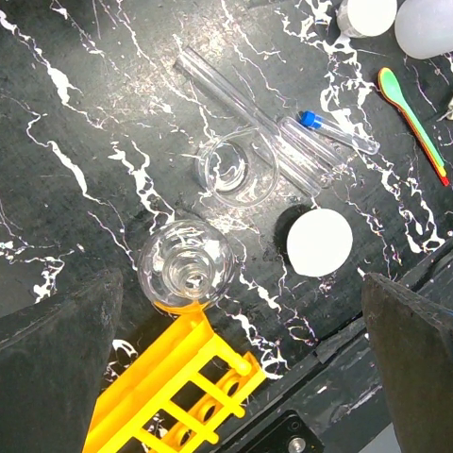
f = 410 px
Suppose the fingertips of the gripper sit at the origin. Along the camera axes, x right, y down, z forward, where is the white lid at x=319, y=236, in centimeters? (7.1, -1.2, 23.4)
